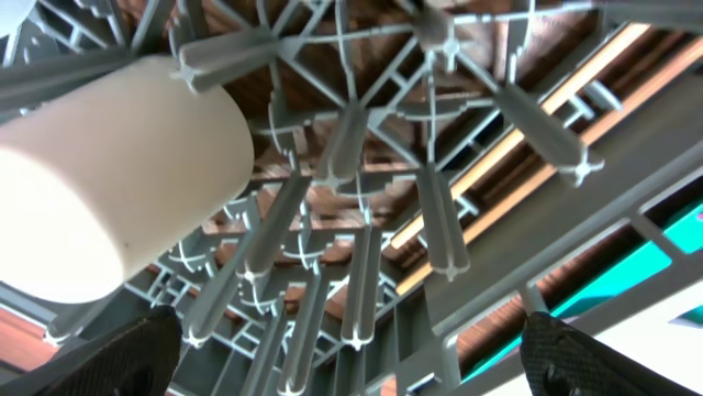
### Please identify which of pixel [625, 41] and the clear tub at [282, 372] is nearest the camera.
No clear tub visible

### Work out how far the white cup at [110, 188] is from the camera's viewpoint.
10.4 cm

